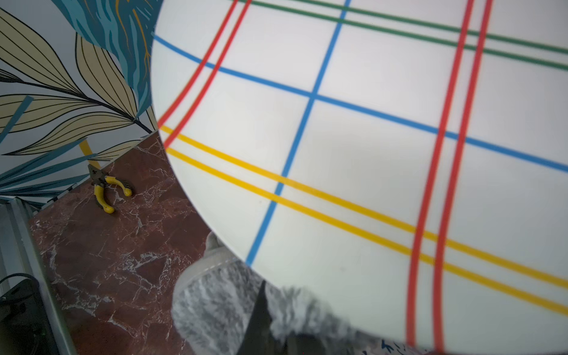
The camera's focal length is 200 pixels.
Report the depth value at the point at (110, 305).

About 29.2 cm

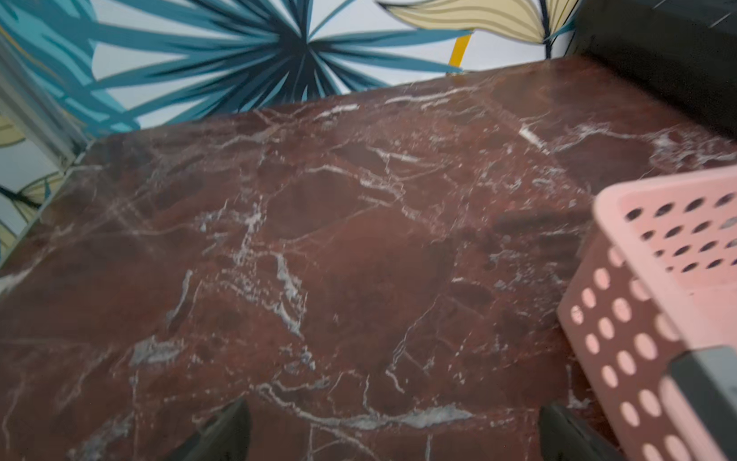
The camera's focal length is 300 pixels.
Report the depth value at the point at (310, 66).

About 40.8 cm

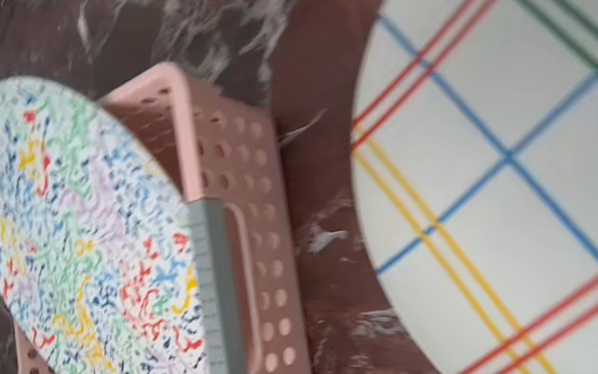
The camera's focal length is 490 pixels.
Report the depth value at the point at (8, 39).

About 53.5 cm

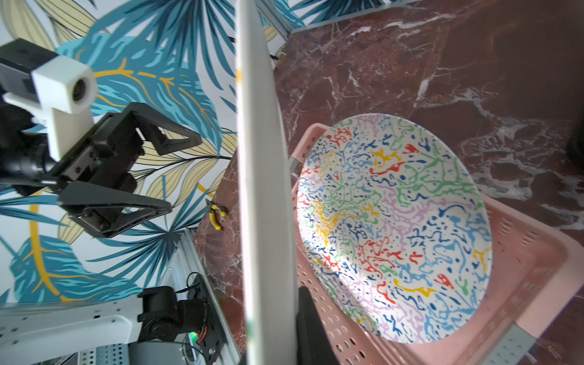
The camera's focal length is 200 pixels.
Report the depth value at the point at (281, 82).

About 60.4 cm

